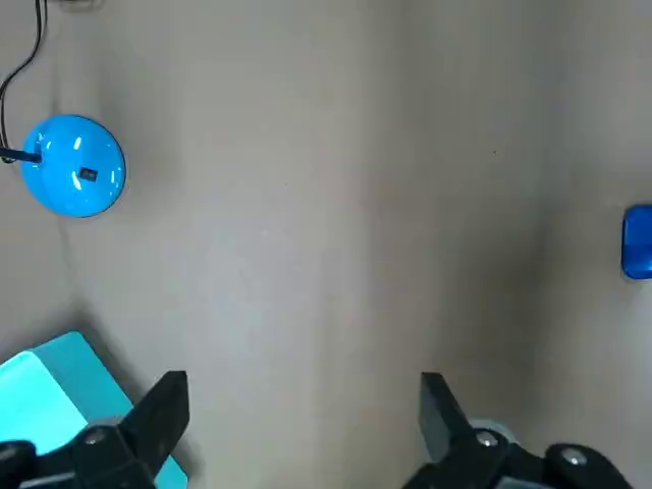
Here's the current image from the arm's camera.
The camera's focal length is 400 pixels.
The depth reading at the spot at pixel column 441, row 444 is 11.1 centimetres.
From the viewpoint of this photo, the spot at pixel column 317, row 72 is 54.5 centimetres away.
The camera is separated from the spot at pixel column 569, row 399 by 62.3 centimetres.
